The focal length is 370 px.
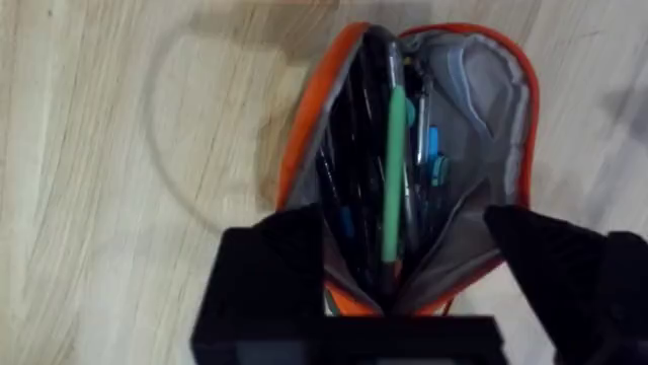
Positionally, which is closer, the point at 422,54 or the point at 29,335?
the point at 422,54

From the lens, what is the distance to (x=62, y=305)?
1.002ft

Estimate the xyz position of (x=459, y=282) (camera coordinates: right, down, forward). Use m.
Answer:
(0.076, 0.053, 0.203)

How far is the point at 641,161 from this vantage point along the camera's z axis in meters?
0.28

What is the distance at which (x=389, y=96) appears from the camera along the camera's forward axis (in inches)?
9.00

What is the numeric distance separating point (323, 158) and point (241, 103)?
7.7 centimetres

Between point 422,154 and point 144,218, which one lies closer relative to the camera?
point 422,154

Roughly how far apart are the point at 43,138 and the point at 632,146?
0.45 metres

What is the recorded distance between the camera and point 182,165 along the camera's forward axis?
28.2cm

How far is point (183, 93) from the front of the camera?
0.27 metres

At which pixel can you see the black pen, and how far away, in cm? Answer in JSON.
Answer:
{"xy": [353, 152], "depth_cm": 24.5}

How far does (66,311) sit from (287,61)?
273 millimetres

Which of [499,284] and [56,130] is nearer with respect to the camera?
[56,130]

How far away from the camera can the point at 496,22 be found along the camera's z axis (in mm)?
263

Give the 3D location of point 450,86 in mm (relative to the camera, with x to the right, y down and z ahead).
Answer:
(80, -61, 228)

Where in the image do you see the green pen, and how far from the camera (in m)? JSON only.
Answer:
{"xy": [393, 183], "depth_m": 0.236}

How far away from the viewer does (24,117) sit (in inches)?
10.74

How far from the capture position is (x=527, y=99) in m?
0.20

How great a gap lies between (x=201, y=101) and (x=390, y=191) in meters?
0.15
